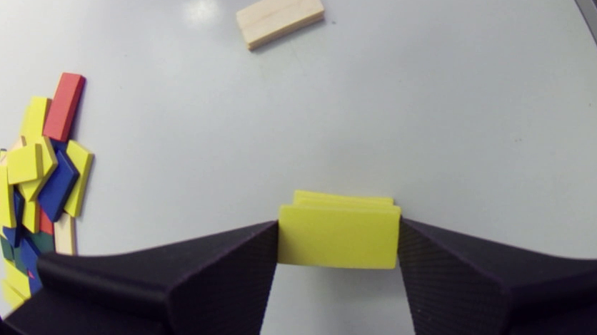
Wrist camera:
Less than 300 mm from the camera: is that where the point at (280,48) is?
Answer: Yes.
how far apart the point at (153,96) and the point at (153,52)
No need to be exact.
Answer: 25 mm.
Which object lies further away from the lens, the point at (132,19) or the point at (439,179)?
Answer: The point at (132,19).
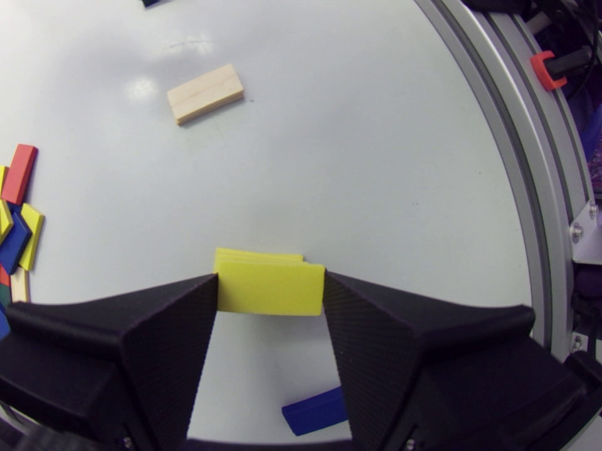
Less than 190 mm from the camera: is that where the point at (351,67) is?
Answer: Yes.
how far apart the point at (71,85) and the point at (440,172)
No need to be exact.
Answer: 250 mm.
